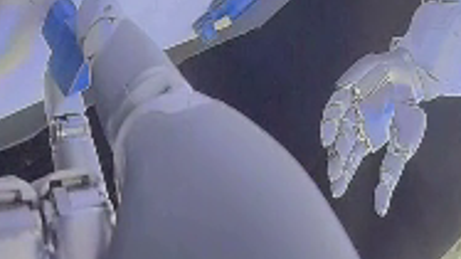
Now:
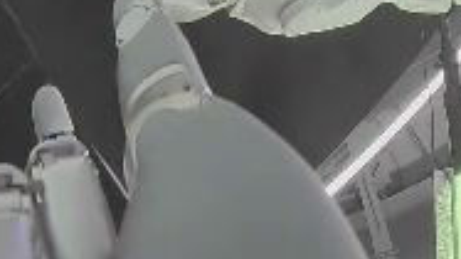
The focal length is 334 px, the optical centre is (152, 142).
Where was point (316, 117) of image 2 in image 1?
[440, 208]
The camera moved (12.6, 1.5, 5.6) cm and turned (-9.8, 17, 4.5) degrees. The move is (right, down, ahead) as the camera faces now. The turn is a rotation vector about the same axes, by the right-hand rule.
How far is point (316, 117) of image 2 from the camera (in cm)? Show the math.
In image 1: (440, 208)
Lens distortion: too large to triangulate
Depth by eye ~ 125.5 cm
